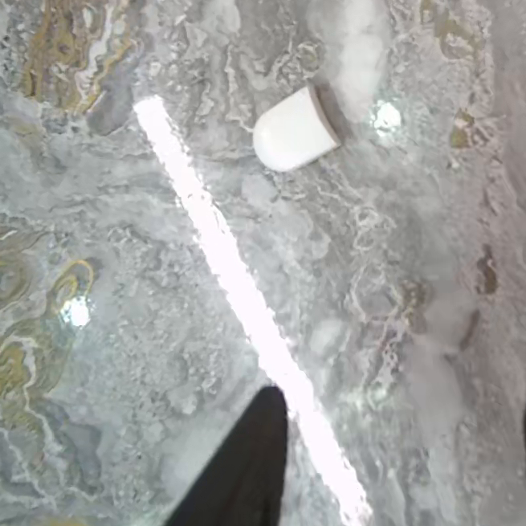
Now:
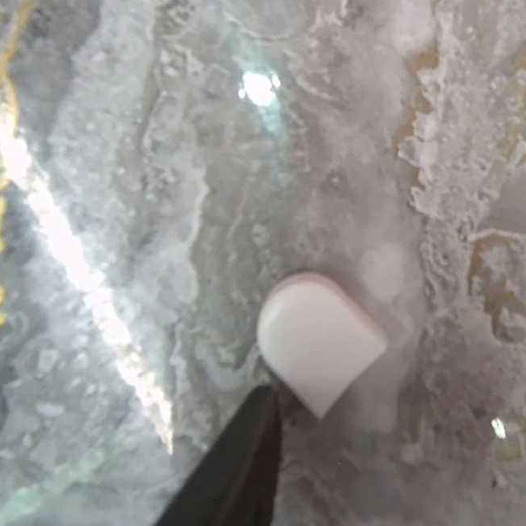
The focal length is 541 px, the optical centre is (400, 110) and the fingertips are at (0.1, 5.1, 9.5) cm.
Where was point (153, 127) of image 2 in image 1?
out of view
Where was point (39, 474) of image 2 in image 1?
[150, 141]
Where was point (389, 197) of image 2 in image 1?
out of view
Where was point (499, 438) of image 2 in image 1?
[450, 130]
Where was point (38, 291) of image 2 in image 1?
[149, 25]
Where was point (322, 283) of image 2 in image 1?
[319, 16]
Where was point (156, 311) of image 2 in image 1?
[215, 37]
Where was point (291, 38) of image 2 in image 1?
out of view
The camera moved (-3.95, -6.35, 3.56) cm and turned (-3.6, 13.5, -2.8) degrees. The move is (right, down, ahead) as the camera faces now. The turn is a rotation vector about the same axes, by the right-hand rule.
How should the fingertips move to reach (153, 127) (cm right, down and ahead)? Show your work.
Match in image 1: out of view, so can't triangulate
Estimated depth ~ 9.3 cm
Right of the camera = (x - centre x) * depth / focal length = (153 - 400) * 9.3 / 541 = -4.2 cm
Down from the camera = (y - centre y) * depth / focal length = (127 - 110) * 9.3 / 541 = 0.3 cm
Offset = (right, down, depth) - fingertips = (-4.2, 0.3, 9.3) - (0.1, 5.1, 9.5) = (-4.3, -4.8, -0.2) cm
Would the fingertips close on that exact spot? no
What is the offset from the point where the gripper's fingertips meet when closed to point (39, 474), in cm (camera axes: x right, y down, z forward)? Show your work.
Match in image 1: (150, 141)
Lens distortion: small
Corrected for the turn = (150, 141) rotated by (3.6, -13.5, 2.8) degrees = (-27, 91)
Disparity in y = 91 - 474 = -383 px
Pixels from centre = 91 - 110 = -19 px
Depth = (focal length * move down - pixels from centre * move ahead) / disparity = (541 * (-6.35) - (-19) * 3.56) / (-383) = (-3435.35 - (-67.64)) / (-383) = -3367.71 / (-383) = 8.8 cm
Right of the camera ~ -5.9 cm
Down from the camera ~ 5.5 cm
Offset = (right, down, depth) - fingertips = (-5.9, 5.5, 8.8) - (0.1, 5.1, 9.5) = (-6.0, 0.4, -0.7) cm
Would the fingertips close on that exact spot? no
